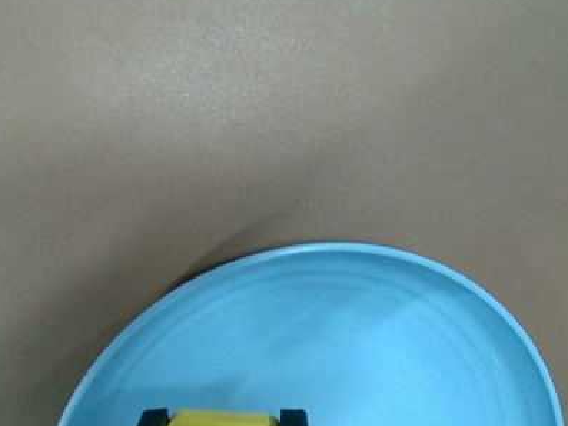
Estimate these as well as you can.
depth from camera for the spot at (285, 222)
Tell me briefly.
The spot at (285, 222) sits about 210 mm away.
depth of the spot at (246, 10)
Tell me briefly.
About 199 mm from the camera.
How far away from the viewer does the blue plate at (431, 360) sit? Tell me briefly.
221 mm.
